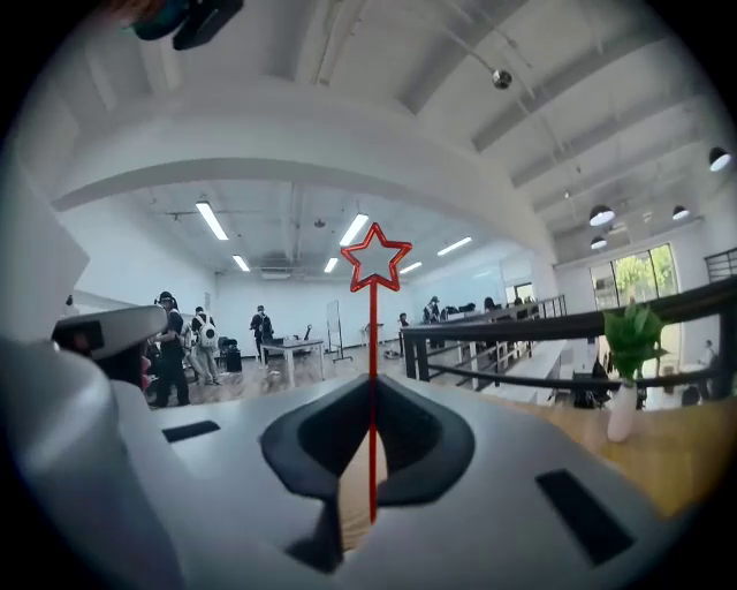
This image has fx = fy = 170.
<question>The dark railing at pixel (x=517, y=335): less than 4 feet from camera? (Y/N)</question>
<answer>Y</answer>
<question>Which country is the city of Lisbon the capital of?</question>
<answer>Lisbon is the capital of Portugal.</answer>
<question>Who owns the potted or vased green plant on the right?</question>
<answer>I can't tell from the photo who owns the plant.</answer>
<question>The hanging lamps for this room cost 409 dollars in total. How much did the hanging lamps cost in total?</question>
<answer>They cost 409 dollars in total.</answer>
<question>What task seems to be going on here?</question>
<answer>It looks like the gripper is being used to pick up or move a thin red stick with a star outline on top.</answer>
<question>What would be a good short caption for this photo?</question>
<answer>A fisheye view from a gripper in a bright, white-walled room with people in the background.</answer>
